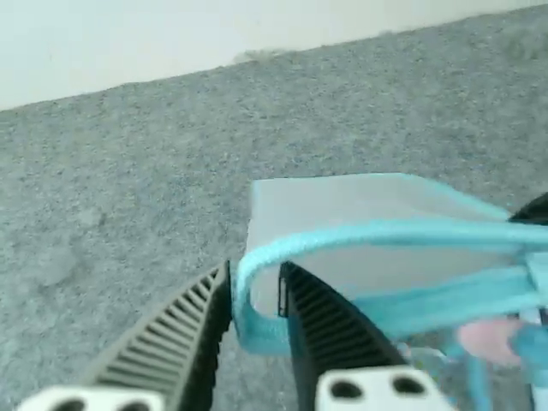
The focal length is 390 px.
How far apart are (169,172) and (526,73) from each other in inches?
12.24

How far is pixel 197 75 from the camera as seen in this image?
0.378 meters

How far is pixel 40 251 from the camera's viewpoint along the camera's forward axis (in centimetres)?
28.5

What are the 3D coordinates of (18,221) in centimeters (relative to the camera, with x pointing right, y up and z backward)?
(-19.8, -1.1, -30.2)

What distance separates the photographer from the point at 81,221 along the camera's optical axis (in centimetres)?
29.5

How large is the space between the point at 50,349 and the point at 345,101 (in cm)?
28.6

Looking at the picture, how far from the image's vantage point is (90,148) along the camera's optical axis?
0.338m

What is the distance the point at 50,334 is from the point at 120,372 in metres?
0.206

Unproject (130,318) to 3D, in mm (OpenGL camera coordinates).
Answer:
(-90, -71, -247)

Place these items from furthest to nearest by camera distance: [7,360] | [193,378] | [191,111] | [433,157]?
1. [191,111]
2. [433,157]
3. [7,360]
4. [193,378]

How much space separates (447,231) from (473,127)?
0.206m

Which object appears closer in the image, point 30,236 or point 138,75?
point 30,236

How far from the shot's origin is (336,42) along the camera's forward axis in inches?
14.96

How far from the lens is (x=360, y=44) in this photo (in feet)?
1.231

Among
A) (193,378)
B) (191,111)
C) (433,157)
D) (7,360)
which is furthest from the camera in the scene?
(191,111)

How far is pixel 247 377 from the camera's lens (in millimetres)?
221

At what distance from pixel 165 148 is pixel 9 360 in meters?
0.185

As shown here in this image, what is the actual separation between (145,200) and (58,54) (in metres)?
0.171

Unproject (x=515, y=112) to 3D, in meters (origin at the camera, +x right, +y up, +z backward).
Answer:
(0.192, 0.075, -0.305)

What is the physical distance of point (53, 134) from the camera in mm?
354

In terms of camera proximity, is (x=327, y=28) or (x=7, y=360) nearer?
(x=7, y=360)

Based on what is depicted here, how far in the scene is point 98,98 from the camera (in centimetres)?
37.6

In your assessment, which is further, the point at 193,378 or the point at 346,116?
the point at 346,116
